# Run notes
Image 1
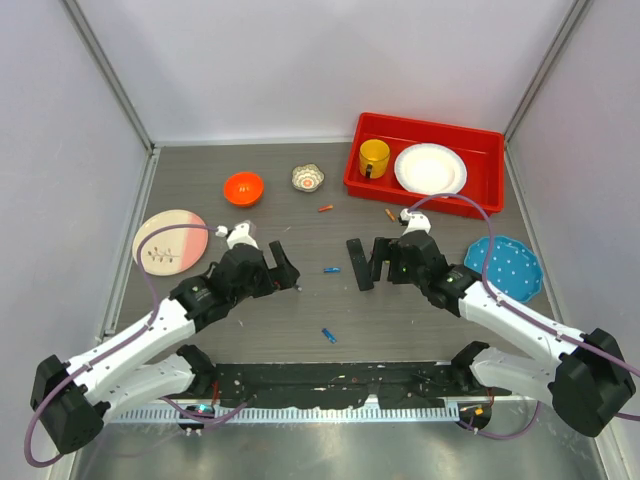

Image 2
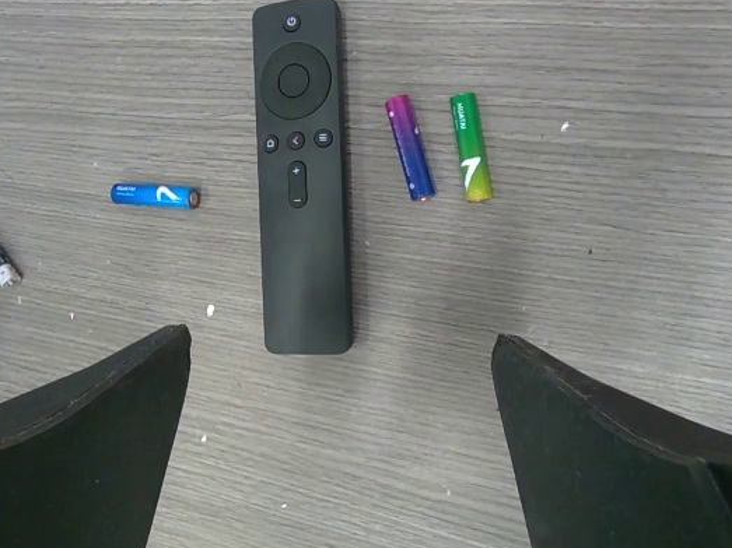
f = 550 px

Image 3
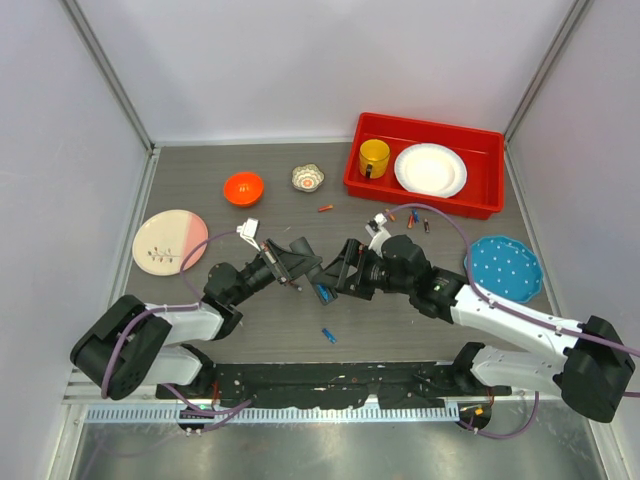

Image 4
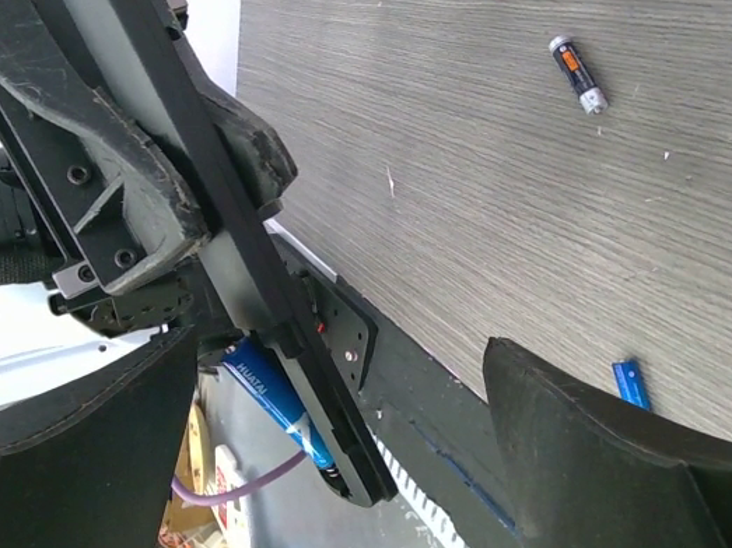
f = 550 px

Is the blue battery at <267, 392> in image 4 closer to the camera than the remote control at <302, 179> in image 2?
Yes

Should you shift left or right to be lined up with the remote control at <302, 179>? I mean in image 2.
Left

